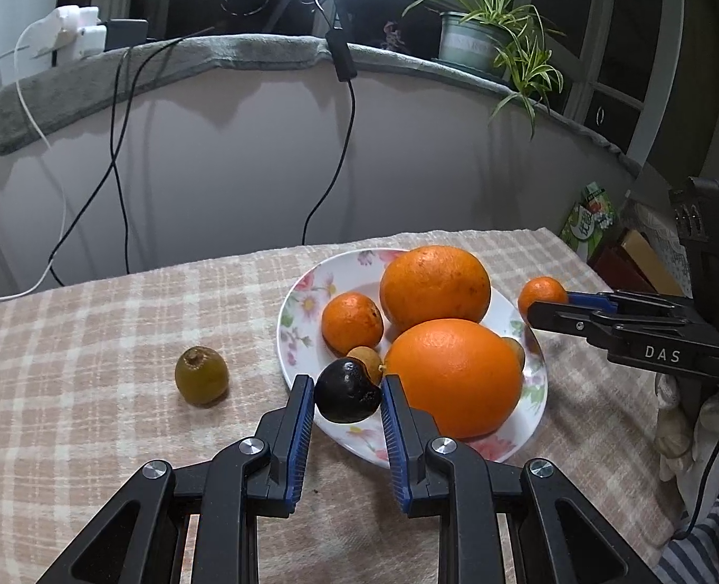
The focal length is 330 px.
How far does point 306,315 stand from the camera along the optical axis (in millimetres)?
200

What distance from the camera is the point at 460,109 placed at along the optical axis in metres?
0.418

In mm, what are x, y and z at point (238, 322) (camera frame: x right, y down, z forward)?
(-86, 21, 217)

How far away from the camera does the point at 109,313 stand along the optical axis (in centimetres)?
19.1

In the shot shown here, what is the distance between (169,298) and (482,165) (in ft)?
1.703

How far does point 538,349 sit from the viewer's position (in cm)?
20.3

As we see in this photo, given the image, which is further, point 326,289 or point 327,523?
point 326,289

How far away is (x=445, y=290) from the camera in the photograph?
6.97 inches

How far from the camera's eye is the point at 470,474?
64mm

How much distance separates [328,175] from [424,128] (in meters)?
0.158

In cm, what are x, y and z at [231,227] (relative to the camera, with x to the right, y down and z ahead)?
(-17.1, -8.8, 40.6)

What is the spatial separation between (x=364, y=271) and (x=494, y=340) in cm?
11.7

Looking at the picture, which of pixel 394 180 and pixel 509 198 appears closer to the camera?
pixel 394 180

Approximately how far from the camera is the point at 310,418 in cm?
10.2

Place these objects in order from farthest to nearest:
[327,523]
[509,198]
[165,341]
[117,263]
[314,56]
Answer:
[509,198]
[117,263]
[314,56]
[165,341]
[327,523]

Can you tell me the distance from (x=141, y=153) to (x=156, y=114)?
0.163 feet

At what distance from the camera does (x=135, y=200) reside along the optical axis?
318mm
